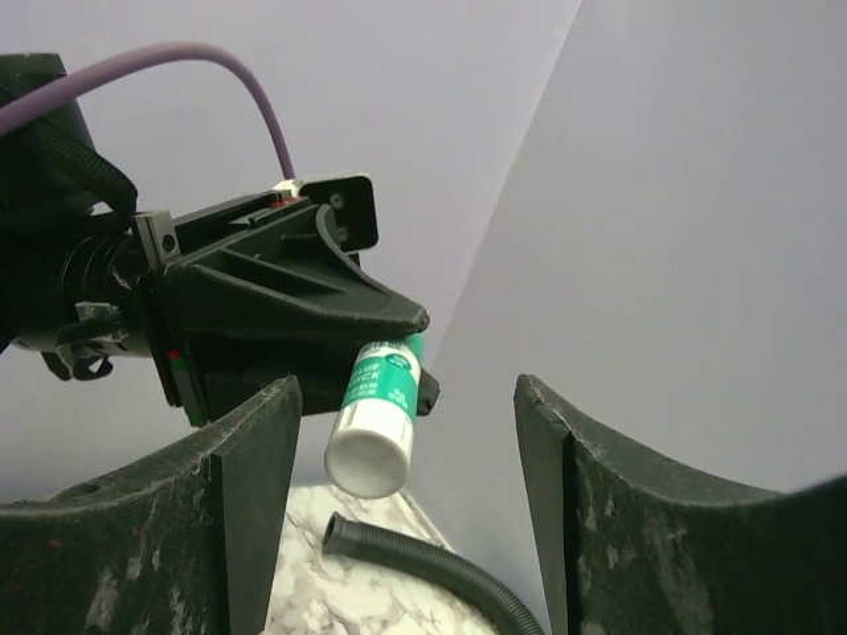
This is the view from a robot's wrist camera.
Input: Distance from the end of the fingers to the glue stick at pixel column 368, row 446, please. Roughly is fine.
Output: 39 mm
